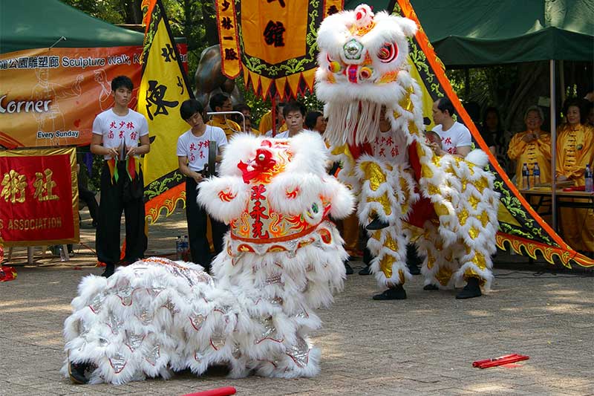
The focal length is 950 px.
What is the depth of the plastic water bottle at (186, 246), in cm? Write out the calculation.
Edges: (186, 235), (186, 261)
Real size ≈ 30.0 cm
Size in pixels = 261 - 235 = 26 px
Depth = focal length × real size / size in pixels = 950 × 30.0 / 26 = 1096.2 cm
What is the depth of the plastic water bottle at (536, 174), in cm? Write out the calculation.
Edges: (536, 162), (536, 185)
Real size ≈ 26.2 cm
Size in pixels = 185 - 162 = 23 px
Depth = focal length × real size / size in pixels = 950 × 26.2 / 23 = 1082.2 cm
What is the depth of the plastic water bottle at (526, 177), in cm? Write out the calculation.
Edges: (525, 162), (526, 189)
Real size ≈ 30.6 cm
Size in pixels = √((526 - 525)² + (189 - 162)²) = 27 px
Depth = focal length × real size / size in pixels = 950 × 30.6 / 27 = 1076.7 cm
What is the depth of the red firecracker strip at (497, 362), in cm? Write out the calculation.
Edges: (472, 366), (528, 356)
Real size ≈ 33.9 cm
Size in pixels = √((528 - 472)² + (366 - 356)²) = 57 px
Depth = focal length × real size / size in pixels = 950 × 33.9 / 57 = 565.0 cm
